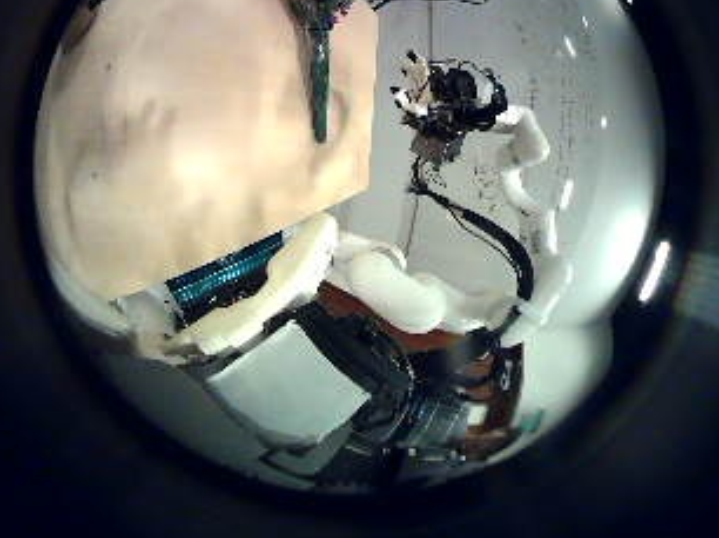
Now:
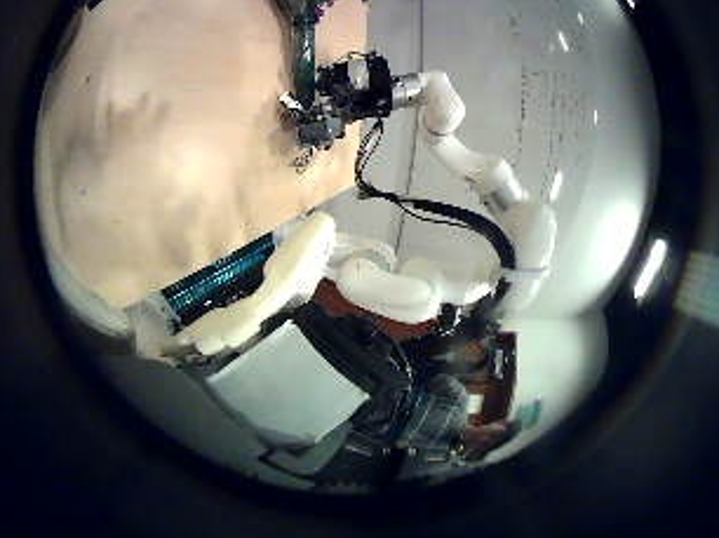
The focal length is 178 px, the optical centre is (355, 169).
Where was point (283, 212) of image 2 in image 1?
[295, 212]
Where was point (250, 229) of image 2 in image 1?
[261, 227]
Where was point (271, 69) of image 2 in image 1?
[288, 70]
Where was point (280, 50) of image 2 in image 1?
[296, 53]
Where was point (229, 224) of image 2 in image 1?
[239, 223]
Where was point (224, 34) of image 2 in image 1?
[242, 35]
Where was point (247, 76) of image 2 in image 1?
[264, 77]
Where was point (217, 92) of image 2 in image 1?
[235, 91]
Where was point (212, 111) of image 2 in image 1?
[230, 109]
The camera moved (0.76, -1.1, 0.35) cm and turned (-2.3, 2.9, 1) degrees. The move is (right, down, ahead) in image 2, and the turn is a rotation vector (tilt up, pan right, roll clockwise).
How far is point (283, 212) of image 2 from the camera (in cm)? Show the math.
In image 1: (295, 212)
Lens distortion: small
With the camera's turn undone = (295, 212) rotated by (2.3, -2.9, -1) degrees = (286, 206)
Shift in y = 206 − 212 = -6 px, too small to triangulate
Depth ≈ 39.0 cm
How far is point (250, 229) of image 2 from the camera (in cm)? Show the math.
In image 1: (261, 227)
Lens distortion: too large to triangulate
Depth ≈ 31.2 cm
